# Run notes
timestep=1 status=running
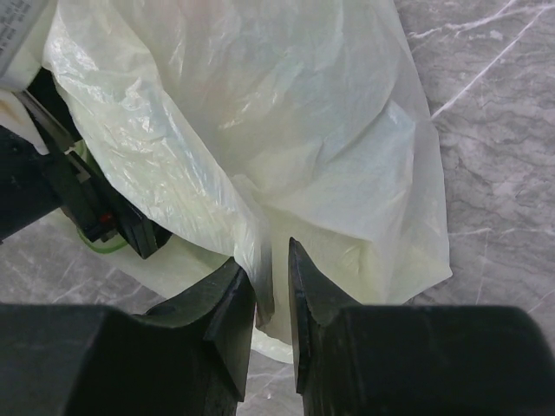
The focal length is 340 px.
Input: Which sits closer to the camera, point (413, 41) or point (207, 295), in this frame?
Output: point (207, 295)
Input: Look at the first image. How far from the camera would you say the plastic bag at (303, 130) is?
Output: 9.3 in
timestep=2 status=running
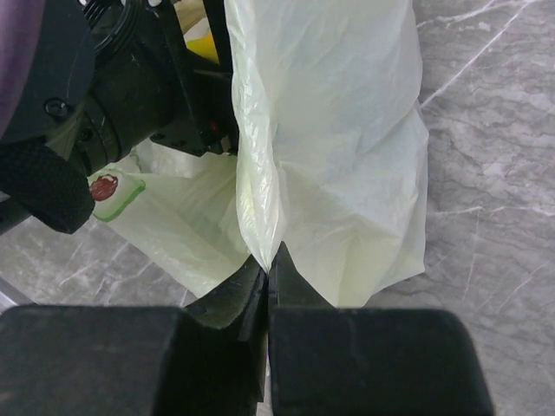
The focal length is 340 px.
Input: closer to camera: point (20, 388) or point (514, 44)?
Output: point (20, 388)
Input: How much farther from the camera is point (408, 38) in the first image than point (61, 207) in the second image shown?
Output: 4.7 in
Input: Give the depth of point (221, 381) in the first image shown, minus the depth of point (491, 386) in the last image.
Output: -6.6 in
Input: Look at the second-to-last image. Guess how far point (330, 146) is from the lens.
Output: 9.2 in
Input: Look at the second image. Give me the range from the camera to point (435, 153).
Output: 10.0 in
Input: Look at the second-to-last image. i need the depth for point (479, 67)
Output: 9.3 in
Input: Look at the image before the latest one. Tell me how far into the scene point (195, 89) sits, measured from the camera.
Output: 9.1 in
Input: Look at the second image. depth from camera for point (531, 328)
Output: 9.2 in
